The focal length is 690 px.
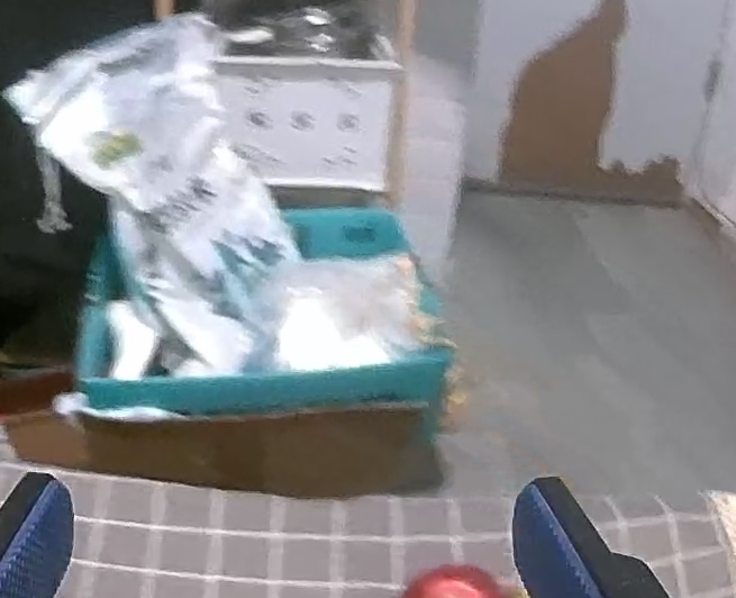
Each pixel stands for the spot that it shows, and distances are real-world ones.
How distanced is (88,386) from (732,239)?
5.474 ft

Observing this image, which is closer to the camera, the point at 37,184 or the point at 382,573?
the point at 382,573

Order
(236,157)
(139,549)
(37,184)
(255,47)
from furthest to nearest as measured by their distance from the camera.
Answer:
(255,47) → (236,157) → (37,184) → (139,549)

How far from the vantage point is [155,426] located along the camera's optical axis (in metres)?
0.613

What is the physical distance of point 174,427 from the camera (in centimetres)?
61.7

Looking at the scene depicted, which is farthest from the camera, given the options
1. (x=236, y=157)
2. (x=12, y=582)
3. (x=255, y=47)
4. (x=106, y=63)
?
(x=255, y=47)

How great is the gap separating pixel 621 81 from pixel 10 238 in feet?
4.970

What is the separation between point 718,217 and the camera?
1.738m

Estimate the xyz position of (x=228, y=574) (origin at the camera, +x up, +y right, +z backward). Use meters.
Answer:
(-0.179, -0.088, -0.418)

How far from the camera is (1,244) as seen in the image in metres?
0.686

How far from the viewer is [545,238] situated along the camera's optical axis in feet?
5.306

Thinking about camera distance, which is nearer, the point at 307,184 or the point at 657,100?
the point at 307,184

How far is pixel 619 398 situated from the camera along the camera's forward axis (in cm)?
116.3

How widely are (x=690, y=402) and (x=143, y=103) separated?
3.428 ft

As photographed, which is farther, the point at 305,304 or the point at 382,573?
the point at 305,304

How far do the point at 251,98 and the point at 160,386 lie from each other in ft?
1.210

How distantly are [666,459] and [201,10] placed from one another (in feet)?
3.336

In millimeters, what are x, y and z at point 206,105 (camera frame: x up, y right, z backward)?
(202, -165, -685)

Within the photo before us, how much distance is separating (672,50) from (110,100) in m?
1.528

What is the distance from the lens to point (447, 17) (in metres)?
1.075

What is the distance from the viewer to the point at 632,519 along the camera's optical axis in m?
0.456

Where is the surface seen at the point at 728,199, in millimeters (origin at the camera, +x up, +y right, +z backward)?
(270, 991, -1700)

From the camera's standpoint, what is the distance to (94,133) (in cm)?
56.8
